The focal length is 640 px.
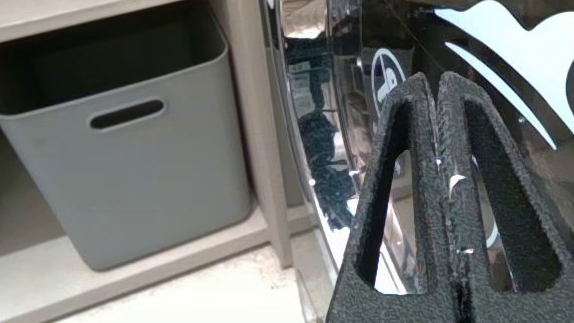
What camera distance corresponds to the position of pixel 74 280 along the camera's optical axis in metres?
0.877

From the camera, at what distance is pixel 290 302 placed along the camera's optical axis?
85.3cm

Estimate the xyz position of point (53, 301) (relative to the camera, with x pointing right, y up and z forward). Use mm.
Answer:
(-281, -170, 861)

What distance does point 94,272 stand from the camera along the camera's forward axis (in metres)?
0.882

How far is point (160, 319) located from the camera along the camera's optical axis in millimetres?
866

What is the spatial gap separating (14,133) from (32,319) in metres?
0.285

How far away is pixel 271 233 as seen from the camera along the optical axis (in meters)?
0.879

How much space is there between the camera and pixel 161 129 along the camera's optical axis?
0.742 meters

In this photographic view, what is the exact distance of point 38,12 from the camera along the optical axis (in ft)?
2.026

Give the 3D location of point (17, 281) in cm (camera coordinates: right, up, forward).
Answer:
(-33.3, -14.9, 88.7)

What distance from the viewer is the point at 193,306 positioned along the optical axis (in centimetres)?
87.0

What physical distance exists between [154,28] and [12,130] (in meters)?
0.281

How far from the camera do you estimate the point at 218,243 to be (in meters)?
0.888

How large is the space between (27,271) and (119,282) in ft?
0.393

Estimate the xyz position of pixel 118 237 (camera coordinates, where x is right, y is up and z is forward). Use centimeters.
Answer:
(-20.0, -9.0, 83.7)
